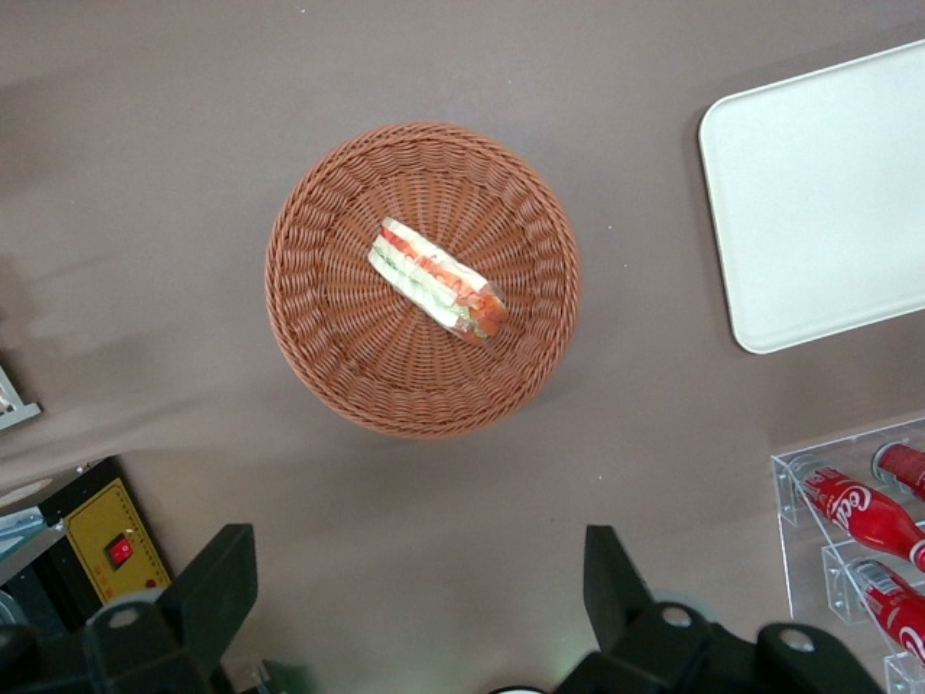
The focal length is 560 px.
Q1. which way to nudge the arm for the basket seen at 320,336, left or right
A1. Should be left.

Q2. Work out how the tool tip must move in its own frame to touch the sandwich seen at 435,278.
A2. The gripper should go 0.012 metres left, 0.064 metres up and 0.324 metres forward.

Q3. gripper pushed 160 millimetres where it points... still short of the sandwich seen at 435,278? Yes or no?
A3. yes

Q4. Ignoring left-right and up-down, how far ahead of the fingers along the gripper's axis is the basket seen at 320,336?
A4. 0.405 metres ahead.

